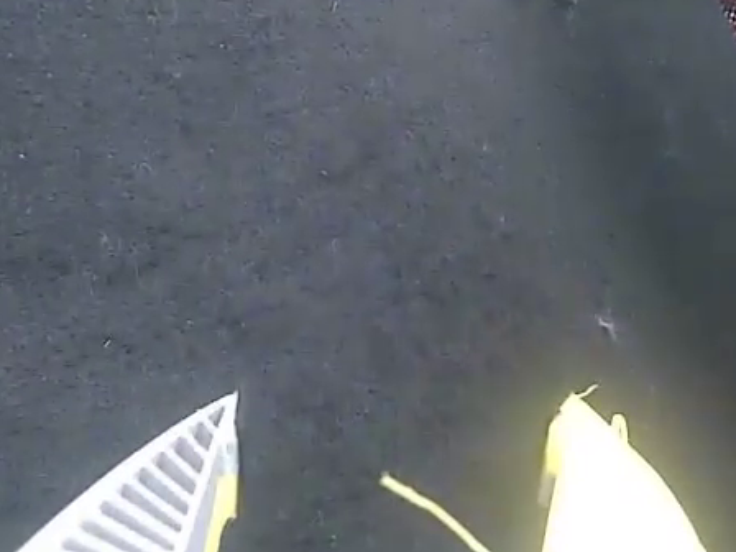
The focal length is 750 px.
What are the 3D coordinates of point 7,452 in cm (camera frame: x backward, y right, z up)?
(-19.1, -9.4, -4.6)

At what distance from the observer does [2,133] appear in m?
0.225

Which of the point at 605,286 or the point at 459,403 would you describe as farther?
the point at 605,286

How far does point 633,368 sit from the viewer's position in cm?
29.6

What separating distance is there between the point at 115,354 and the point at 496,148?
179mm

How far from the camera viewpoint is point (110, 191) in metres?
0.233

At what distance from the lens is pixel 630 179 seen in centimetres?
34.2

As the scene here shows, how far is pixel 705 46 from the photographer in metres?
0.415

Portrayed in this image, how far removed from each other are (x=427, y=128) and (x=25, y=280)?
0.539 ft

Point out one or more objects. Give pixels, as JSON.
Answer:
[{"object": "loose yellow strand", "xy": [469, 541]}]

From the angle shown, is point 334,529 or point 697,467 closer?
point 334,529

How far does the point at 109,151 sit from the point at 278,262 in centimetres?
6.4

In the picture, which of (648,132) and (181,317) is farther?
(648,132)

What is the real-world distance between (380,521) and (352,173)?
124 millimetres

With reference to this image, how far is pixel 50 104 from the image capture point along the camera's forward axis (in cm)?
23.6

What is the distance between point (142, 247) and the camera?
23.0cm

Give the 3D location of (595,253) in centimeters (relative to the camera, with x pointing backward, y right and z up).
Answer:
(-31.3, 9.3, 0.9)

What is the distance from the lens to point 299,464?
8.82 inches
